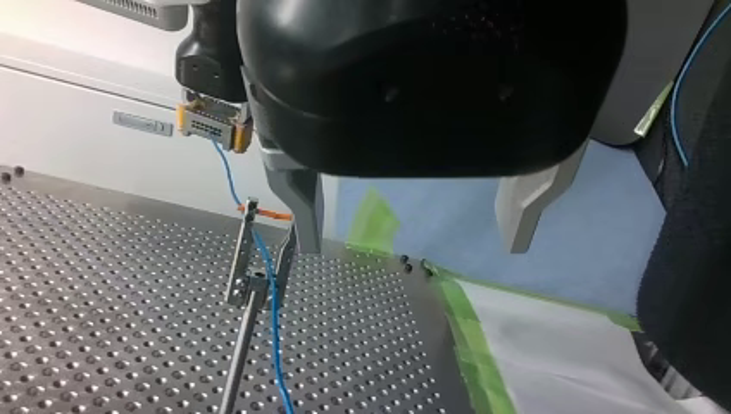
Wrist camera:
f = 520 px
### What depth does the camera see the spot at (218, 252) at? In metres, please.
Roughly 0.591 m

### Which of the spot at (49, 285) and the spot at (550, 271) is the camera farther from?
The spot at (550, 271)

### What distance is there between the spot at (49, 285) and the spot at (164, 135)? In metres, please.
Roughly 0.704 m

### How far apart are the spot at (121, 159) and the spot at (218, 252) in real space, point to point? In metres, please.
Roughly 0.635 m

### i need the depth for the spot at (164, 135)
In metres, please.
Roughly 1.091 m

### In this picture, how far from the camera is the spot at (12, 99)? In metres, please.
Roughly 1.035 m

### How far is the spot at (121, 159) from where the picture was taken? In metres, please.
Roughly 1.095 m

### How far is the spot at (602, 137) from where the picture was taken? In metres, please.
Roughly 1.179 m

